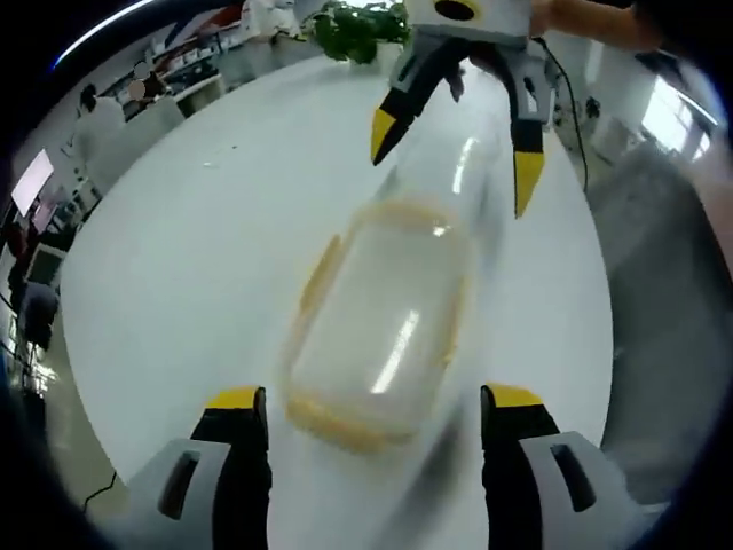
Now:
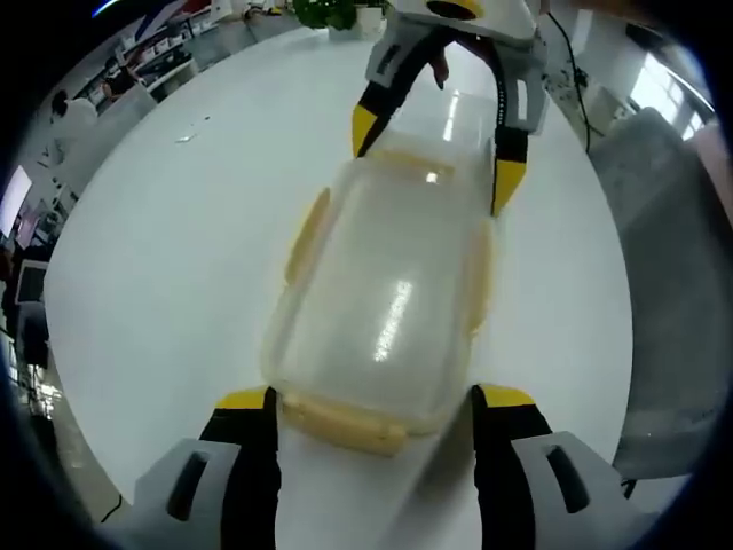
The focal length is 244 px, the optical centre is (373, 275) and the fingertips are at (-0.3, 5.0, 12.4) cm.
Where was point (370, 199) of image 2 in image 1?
[373, 244]
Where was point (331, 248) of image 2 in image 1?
[340, 281]
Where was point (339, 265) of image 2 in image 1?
[344, 298]
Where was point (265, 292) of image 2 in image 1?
[278, 311]
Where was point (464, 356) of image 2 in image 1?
[437, 379]
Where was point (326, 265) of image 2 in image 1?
[334, 297]
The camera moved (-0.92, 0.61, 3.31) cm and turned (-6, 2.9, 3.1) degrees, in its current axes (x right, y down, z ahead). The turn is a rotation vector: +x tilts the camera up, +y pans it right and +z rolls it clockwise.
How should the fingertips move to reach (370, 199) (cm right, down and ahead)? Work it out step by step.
In image 1: (373, 244)
Lens distortion: too large to triangulate
Depth ≈ 17.4 cm
Right of the camera = (x − centre x) × depth / focal length = (370 − 373) × 17.4 / 244 = -0.2 cm
Down from the camera = (y − centre y) × depth / focal length = (199 − 275) × 17.4 / 244 = -5.4 cm
Offset = (right, down, depth) − fingertips = (-0.2, -5.4, 17.4) − (-0.3, 5.0, 12.4) = (0.1, -10.4, 5.0) cm
Is that point where the fingertips would close? no
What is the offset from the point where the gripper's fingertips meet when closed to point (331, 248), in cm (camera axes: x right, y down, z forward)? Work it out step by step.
In image 1: (340, 281)
Lens distortion: small
Corrected for the turn = (340, 281) rotated by (6, -2.9, -3.1) degrees = (327, 257)
Disparity in y = 257 − 248 = 9 px, too small to triangulate
Depth ≈ 15.9 cm
Right of the camera = (x − centre x) × depth / focal length = (331 − 373) × 15.9 / 244 = -2.7 cm
Down from the camera = (y − centre y) × depth / focal length = (248 − 275) × 15.9 / 244 = -1.8 cm
Offset = (right, down, depth) − fingertips = (-2.7, -1.8, 15.9) − (-0.3, 5.0, 12.4) = (-2.4, -6.8, 3.5) cm
Is that point where the fingertips would close? no
